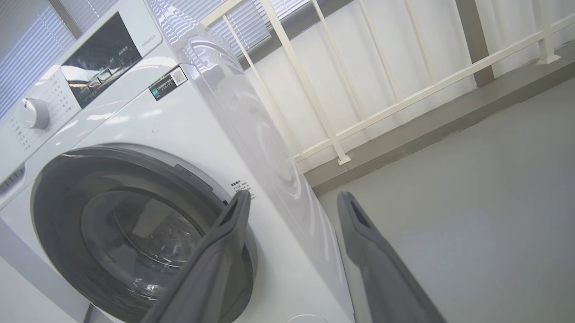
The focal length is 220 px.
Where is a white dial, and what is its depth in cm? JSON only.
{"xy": [35, 113], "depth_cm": 36.7}
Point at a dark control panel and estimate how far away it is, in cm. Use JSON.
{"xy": [99, 58], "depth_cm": 35.1}
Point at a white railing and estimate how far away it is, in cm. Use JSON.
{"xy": [382, 112], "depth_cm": 111.6}
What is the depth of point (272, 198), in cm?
42.8
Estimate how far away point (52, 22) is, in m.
1.159
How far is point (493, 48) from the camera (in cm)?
101.9
